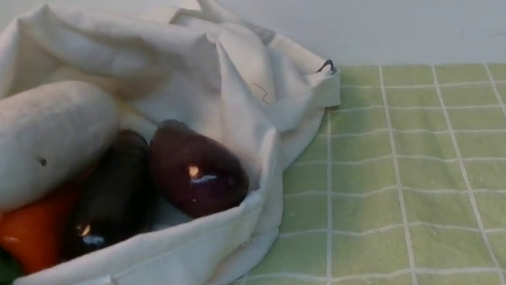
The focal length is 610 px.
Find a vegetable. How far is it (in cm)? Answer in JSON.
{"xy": [199, 178], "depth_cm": 32.3}
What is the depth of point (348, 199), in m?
0.420
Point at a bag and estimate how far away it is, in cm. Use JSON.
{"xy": [203, 69], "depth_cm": 40.5}
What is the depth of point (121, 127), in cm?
45.6
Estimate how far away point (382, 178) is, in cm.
43.9
